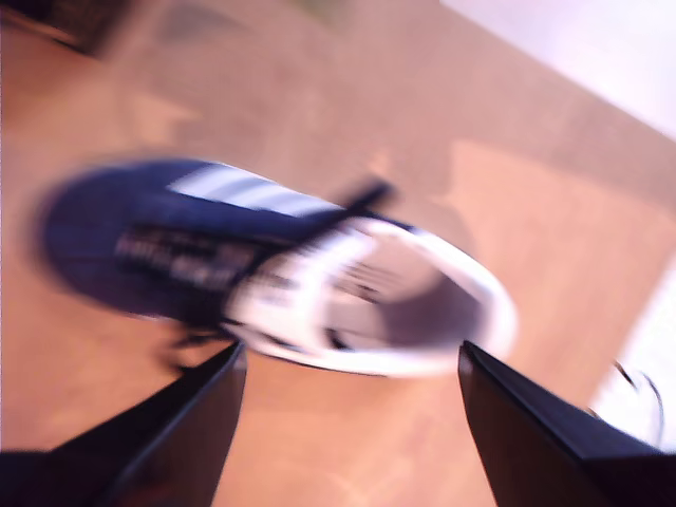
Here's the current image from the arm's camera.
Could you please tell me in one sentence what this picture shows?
A blurry view from above shows a dark blue and white shoe lying on a brownish-orange surface, with two dark gripper fingers at the bottom edge.
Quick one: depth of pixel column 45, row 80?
31.5 cm
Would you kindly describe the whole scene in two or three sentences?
A single dark blue shoe with a pale interior and dark laces rests on a tan-orange surface. Two black gripper fingers reach in from the bottom corners, and bright white areas appear at the upper right and right edge. The whole image is blurred, as if the camera was moving.
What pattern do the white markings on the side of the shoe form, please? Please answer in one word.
Stripes
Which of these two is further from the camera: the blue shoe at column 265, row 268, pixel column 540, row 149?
pixel column 540, row 149
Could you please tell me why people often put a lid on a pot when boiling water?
A lid traps heat and steam, so the water boils faster and less energy is wasted.
